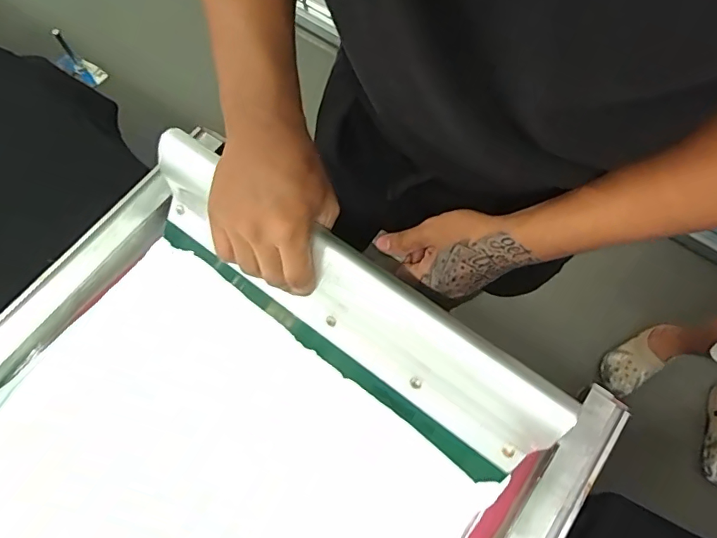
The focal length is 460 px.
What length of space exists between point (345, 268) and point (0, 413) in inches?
14.34

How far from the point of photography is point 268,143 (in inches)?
13.34

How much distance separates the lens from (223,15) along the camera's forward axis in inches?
13.31

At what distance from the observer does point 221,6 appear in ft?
1.11

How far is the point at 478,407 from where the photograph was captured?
1.211ft

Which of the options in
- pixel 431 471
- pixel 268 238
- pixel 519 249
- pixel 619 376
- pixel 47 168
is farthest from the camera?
pixel 619 376

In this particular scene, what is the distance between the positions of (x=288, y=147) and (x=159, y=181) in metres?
0.22

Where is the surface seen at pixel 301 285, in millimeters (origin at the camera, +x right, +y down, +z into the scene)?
(-45, 13, 369)

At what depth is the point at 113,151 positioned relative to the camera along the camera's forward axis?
2.187 ft

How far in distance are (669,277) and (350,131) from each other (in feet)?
3.88

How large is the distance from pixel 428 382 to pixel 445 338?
55 mm

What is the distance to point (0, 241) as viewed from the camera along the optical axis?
0.60m

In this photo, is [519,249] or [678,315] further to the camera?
[678,315]

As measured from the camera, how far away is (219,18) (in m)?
0.34

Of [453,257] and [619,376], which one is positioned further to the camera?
[619,376]

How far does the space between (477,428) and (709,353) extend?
0.77 meters

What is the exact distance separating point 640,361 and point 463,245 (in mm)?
1045

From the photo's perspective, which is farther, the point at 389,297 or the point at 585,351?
the point at 585,351

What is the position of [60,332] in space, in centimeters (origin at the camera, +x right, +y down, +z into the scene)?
(-29.5, 6.3, 47.6)

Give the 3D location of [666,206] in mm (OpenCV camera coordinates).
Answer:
(229, -46, 328)

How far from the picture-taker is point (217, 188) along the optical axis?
1.177ft

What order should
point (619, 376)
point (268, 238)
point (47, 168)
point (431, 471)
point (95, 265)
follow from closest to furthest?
point (268, 238) → point (431, 471) → point (95, 265) → point (47, 168) → point (619, 376)

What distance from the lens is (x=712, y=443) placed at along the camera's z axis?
1121mm
